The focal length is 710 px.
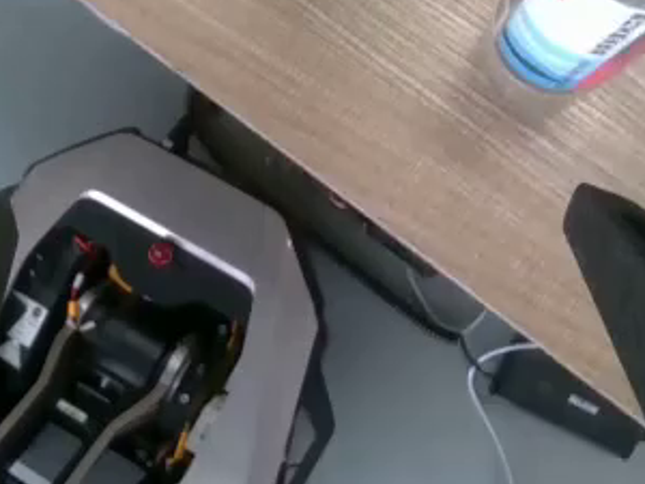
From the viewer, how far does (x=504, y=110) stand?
0.356 meters

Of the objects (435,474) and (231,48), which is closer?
(231,48)

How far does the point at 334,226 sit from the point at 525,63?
830mm

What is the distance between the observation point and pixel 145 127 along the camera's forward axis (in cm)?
109.1

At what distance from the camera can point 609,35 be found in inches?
8.80

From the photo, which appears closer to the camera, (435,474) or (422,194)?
(422,194)

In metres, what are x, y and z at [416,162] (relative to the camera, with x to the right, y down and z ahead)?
(0.045, -0.039, 0.358)

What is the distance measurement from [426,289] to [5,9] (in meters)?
0.824

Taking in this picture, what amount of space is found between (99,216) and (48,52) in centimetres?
32.7

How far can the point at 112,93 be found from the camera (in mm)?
1097

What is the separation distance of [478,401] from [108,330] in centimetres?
56.1

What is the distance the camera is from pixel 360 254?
3.641ft

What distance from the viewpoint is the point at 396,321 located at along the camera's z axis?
1106 millimetres

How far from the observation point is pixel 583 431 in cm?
105.8

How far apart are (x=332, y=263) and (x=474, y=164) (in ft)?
2.493

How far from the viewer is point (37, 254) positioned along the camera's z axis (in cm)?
98.0

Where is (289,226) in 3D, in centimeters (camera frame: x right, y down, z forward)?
(-5.5, -2.4, 110.9)

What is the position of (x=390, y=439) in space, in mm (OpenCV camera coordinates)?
(101, 304, 1101)

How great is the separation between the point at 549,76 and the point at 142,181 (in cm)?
80.2

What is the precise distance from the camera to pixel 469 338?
1.102 metres

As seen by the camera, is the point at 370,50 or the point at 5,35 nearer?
the point at 370,50
